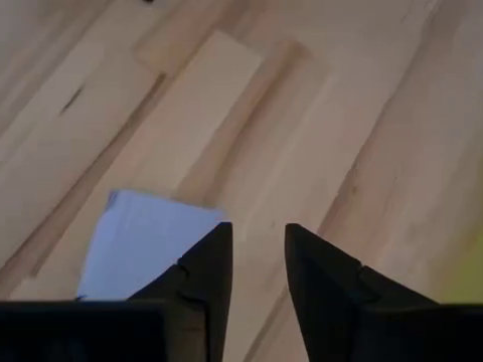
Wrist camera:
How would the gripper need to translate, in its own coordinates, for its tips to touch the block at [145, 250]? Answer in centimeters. left: 6.3 cm, down: 5.0 cm, forward: 7.5 cm
